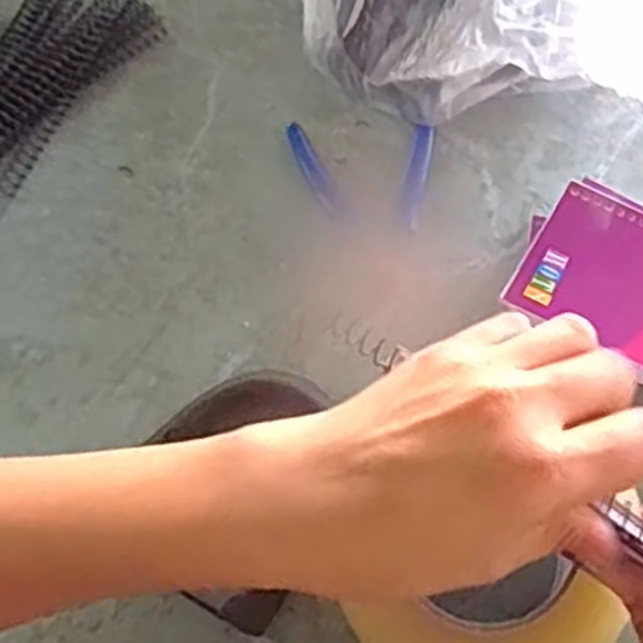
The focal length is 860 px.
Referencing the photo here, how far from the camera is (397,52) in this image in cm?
49.3

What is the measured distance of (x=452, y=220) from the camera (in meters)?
0.475

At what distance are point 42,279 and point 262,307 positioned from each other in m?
0.121

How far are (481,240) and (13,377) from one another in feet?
0.835

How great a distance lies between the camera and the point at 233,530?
25.3cm

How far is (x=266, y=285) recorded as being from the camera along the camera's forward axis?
1.554 feet

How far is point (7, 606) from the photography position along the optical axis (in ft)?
0.944

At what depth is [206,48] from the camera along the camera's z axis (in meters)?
0.548

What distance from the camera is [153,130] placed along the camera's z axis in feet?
1.731

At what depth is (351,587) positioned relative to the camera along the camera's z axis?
24.7 centimetres

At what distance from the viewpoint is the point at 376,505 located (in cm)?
23.7

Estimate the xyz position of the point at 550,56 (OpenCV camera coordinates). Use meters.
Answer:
(0.114, -0.132, 0.409)

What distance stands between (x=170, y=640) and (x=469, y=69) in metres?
0.307

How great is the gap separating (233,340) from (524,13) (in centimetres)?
22.7

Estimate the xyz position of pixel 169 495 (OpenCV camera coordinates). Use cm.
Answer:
(-4.2, 5.0, 26.0)

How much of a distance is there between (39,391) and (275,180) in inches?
6.62

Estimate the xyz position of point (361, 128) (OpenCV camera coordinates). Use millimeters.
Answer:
(25, -117, 515)
